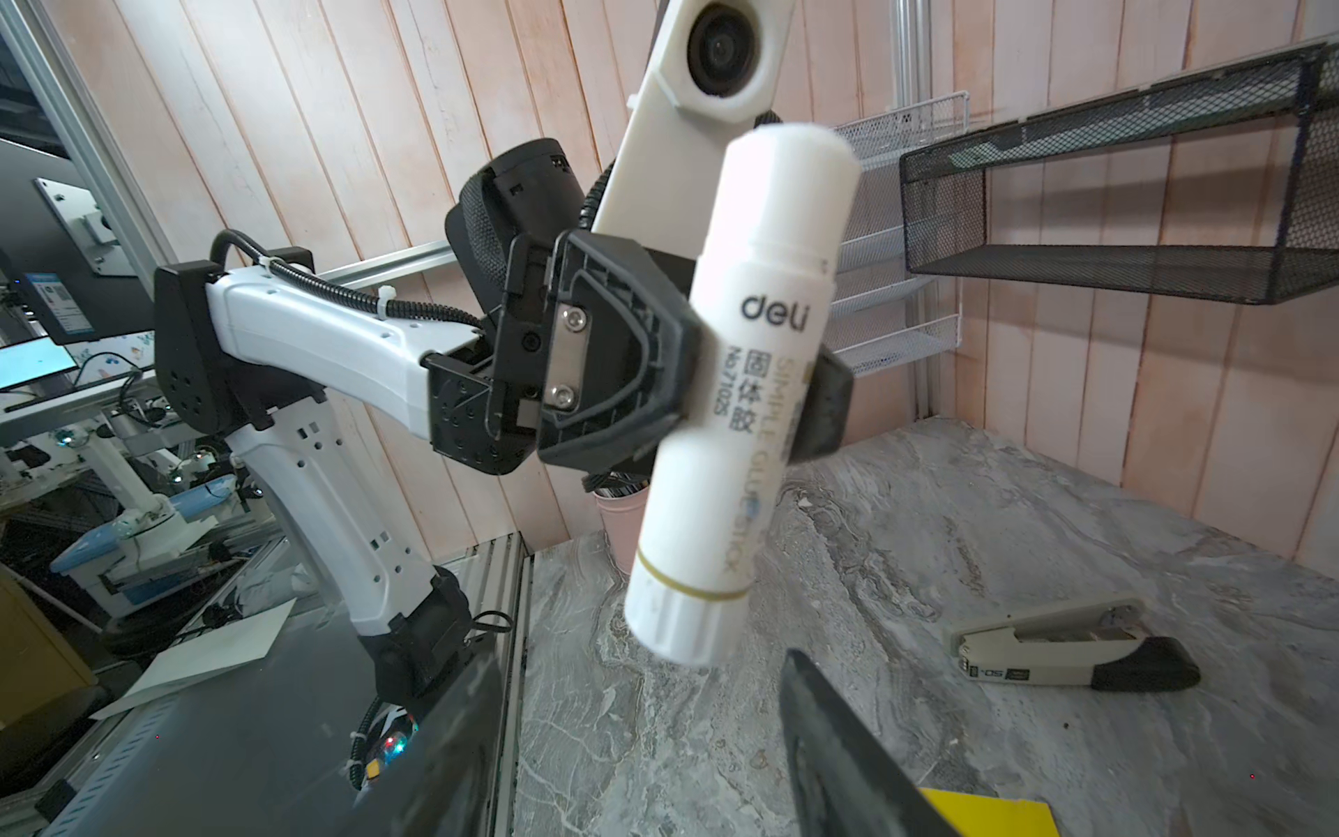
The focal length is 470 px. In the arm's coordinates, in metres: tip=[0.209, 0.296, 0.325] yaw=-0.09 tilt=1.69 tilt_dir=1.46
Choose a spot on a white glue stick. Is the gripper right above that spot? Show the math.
White glue stick: at (754, 391)
Going straight down, the gripper lands at: (631, 677)
Gap right in the image ≈ 0.033 m
Gap up in the image ≈ 0.003 m
Image right, in the arm's axes = (cos(yaw), sin(yaw)) = (cos(-0.09), sin(-0.09)) = (0.996, -0.090)
Image up, in the arm's axes = (-sin(yaw), cos(yaw)) = (0.090, 0.996)
Move = gap right × image right + gap up × image up = 0.033 × (0.996, -0.090) + 0.003 × (0.090, 0.996) = (0.033, 0.000) m
New position = tip + move = (0.209, 0.296) + (0.033, 0.000) = (0.242, 0.296) m
Length of the move = √(0.033² + 0.000²) = 0.033 m
Lined up (within 0.02 m)? 0.033 ≥ 0.02, so no
